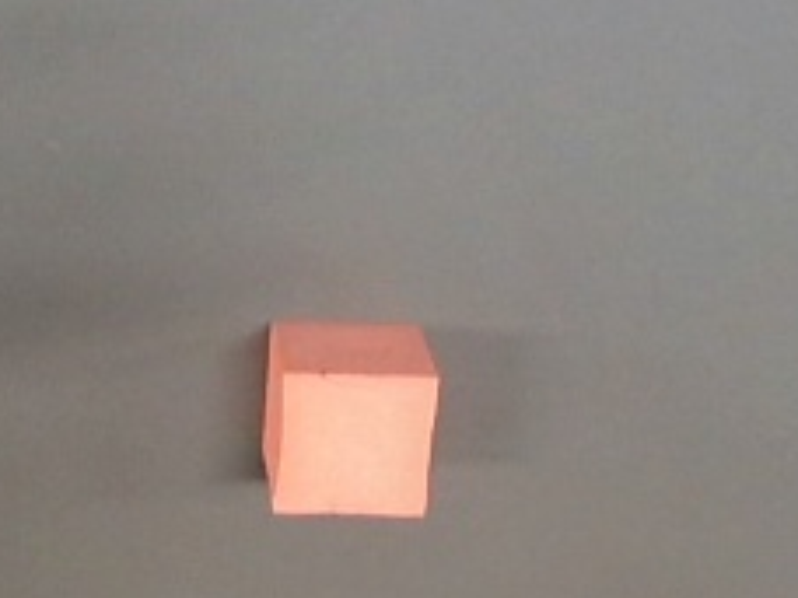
Prompt: teleop here, will the small matte orange foam cube fit between the pads at 10 centimeters open?
Response: Yes

Prompt: How far does the small matte orange foam cube lie from the point of view of this shot?
Response: 51.5 centimeters.

